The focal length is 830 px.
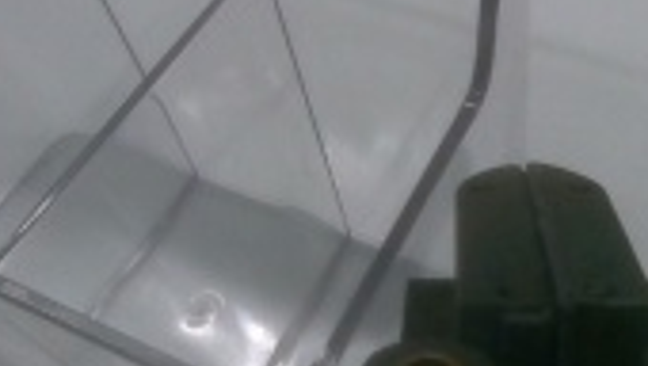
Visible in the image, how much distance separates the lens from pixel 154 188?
204 millimetres

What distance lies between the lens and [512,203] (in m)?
0.093

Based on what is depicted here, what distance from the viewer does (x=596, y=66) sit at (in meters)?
0.203

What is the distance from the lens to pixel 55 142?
0.212 m

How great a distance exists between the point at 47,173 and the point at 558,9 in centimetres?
13.6

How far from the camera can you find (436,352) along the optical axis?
7.0 cm

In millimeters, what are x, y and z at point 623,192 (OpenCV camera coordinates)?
(68, 2, 181)

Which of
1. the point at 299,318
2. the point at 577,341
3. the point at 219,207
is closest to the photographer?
the point at 577,341

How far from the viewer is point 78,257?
0.196 meters

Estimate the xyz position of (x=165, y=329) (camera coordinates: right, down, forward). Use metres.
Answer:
(-0.032, 0.031, 0.181)

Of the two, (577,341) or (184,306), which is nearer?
(577,341)

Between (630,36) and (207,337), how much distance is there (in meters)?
0.128

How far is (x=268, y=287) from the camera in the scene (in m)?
0.182

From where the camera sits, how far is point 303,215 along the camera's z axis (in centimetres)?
19.1

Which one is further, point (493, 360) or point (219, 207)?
point (219, 207)

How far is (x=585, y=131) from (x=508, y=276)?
0.406ft

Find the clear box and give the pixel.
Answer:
(116, 158)
